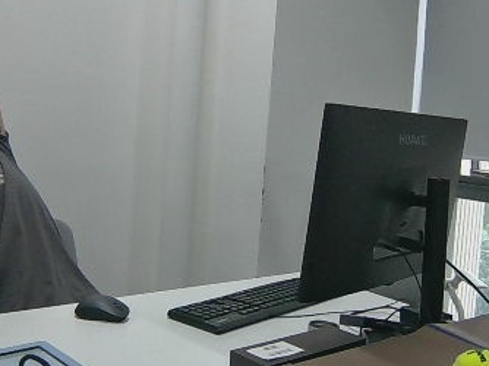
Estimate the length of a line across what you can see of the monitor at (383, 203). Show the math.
Real span: about 31.5 cm
Opposite edges: (372, 287), (396, 111)
Span in the image = sqrt((396 - 372)^2 + (287 - 111)^2) = 178 px
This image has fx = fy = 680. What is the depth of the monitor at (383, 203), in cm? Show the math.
Depth = focal length * real span / span in the image = 680 * 31.5 / 178 = 120.3 cm
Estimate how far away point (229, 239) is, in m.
2.598
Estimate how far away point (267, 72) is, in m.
2.471
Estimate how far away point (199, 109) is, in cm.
269.5
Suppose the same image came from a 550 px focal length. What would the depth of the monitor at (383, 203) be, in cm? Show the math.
Depth = focal length * real span / span in the image = 550 * 31.5 / 178 = 97.3 cm
